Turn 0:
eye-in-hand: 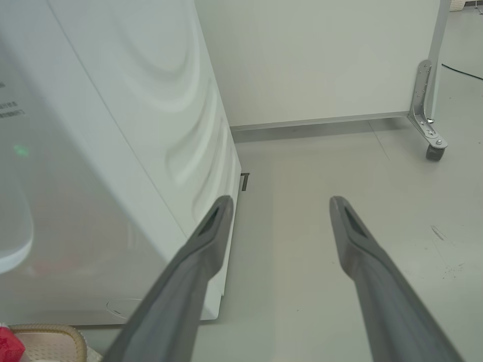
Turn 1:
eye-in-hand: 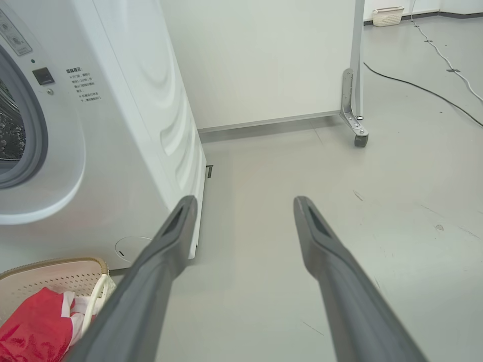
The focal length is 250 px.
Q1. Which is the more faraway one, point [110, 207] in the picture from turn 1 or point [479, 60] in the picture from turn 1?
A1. point [479, 60] in the picture from turn 1

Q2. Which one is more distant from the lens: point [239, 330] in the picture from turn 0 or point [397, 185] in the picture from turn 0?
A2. point [397, 185] in the picture from turn 0

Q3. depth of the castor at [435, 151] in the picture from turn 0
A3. 608 millimetres

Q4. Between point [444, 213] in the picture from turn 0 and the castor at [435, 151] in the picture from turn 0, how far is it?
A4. 201 millimetres

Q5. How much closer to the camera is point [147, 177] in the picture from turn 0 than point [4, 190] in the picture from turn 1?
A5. 160 millimetres

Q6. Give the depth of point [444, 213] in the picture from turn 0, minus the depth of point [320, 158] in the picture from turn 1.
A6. -354 millimetres

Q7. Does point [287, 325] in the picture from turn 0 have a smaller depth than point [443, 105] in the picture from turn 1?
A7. yes

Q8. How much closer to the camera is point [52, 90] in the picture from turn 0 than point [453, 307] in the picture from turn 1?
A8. 256 millimetres

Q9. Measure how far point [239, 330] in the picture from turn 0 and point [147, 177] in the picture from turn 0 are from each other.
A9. 316 millimetres

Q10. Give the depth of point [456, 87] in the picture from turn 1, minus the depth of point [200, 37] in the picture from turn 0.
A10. 640 millimetres

